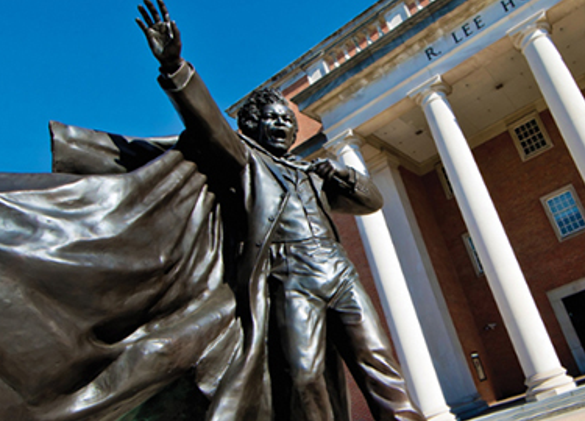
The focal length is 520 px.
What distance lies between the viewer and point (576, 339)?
19.1 metres

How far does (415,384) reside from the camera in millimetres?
14692

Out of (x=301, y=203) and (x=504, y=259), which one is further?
(x=504, y=259)

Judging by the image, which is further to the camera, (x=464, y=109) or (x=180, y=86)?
(x=464, y=109)

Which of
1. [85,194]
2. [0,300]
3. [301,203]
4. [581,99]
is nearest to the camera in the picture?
[0,300]

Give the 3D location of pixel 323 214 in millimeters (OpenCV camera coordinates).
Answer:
(221, 32, 3542)

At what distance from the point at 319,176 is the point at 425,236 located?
18914mm

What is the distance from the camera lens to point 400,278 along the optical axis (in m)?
16.0

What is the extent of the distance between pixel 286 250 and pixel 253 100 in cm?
140

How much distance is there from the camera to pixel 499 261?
14229 mm

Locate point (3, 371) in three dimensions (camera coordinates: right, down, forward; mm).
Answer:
(-1218, 689, 2235)

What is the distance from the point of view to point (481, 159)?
2286 cm

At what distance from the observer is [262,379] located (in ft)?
9.49

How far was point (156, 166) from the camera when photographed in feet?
10.4

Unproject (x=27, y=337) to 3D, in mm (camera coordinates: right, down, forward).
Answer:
(-1145, 557, 2293)

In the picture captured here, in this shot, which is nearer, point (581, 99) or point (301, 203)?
point (301, 203)

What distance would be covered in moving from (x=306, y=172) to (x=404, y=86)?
14805 mm

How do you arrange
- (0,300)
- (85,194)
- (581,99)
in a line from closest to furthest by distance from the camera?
(0,300), (85,194), (581,99)

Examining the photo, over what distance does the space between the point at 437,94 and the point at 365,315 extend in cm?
1497

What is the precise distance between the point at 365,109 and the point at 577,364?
1246cm

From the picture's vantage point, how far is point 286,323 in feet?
9.46

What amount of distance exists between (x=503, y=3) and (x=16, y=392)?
17.1 metres

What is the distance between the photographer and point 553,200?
68.4 ft
